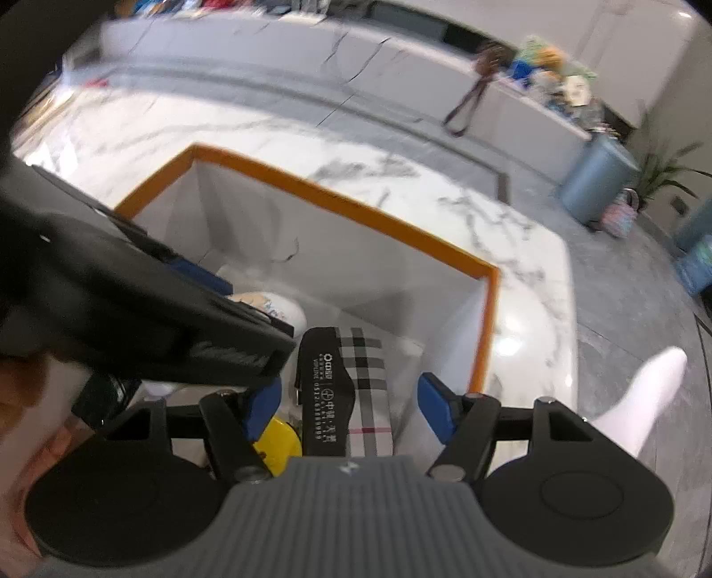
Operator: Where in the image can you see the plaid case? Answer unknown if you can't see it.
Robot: (367, 387)
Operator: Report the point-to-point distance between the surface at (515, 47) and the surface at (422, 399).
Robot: 176.3 cm
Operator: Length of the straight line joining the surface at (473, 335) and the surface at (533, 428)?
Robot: 10.5 cm
